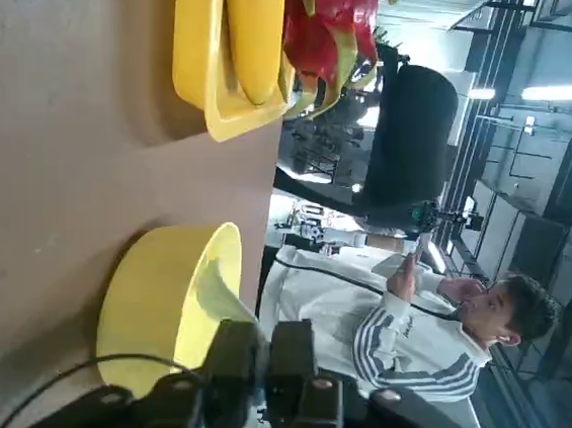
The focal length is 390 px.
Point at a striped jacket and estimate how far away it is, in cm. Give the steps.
Position in the image: (379, 340)
Edges: (261, 308), (472, 340)
Size in the image = √((472 - 261)² + (340 - 308)²) = 213 px
True size ≈ 67.7 cm
Depth = focal length · true size / size in the image = 390 · 67.7 / 213 = 124.0 cm
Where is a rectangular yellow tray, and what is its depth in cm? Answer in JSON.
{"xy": [205, 80], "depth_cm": 20.1}
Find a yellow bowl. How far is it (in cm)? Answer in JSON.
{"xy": [153, 315], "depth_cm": 18.0}
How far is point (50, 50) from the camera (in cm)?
13.5
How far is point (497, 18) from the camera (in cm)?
563.3
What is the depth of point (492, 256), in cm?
572.3
